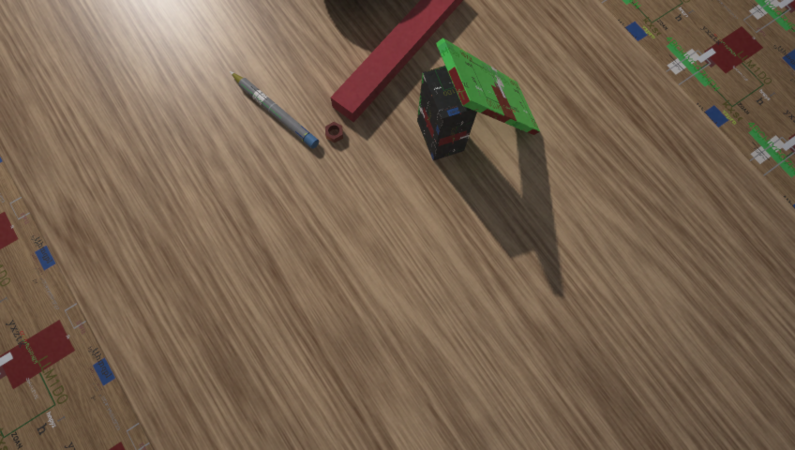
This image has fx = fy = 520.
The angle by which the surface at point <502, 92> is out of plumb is 40 deg.
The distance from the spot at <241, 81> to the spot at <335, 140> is 110 millimeters.
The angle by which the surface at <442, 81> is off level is 0 deg.
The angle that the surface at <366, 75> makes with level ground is 0 deg.
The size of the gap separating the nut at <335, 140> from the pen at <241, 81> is 7 millimeters.
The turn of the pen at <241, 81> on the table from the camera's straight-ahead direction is 52 deg.
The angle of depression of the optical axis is 74 deg.
